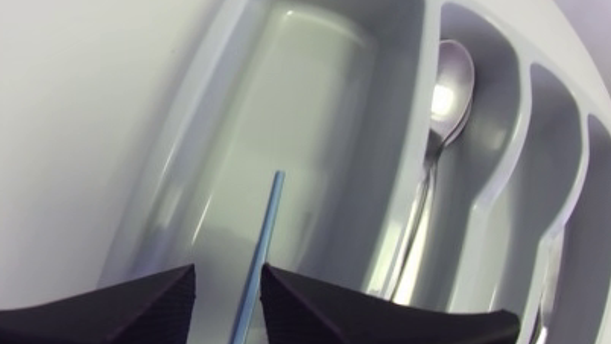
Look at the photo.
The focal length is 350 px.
From where the picture was taken, the surface at [383, 254] is about 5in away.
The camera is separated from the surface at [444, 31] by 7in.
The real-world distance between the surface at [342, 67] and the surface at [383, 254] is approximately 5in.
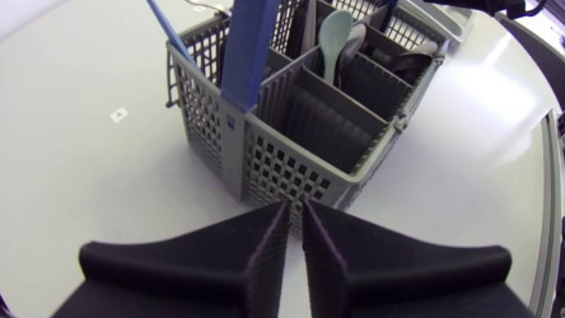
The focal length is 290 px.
From where the picture was taken, the surface at [446, 227] is about 10in away.
The camera is separated from the surface at [178, 210] by 9in.
The real-world distance between the surface at [117, 135] and the surface at [479, 125] is approximately 18in.
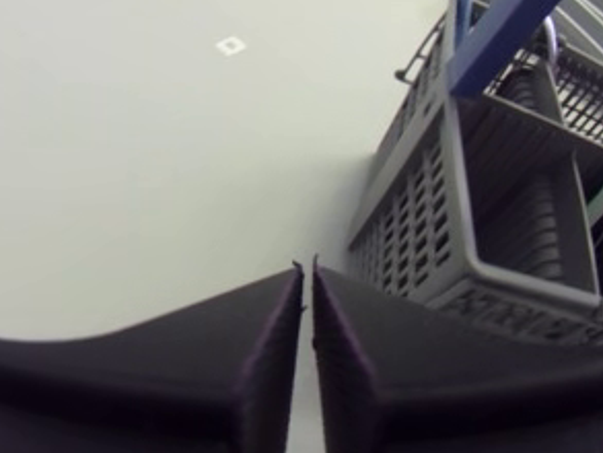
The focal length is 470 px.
From where the picture was taken, the surface at [36, 17] is about 11in away.
The camera is separated from the surface at [274, 200] by 10in.
The real-world distance between the surface at [305, 213] and the surface at [416, 11] is approximately 10in.
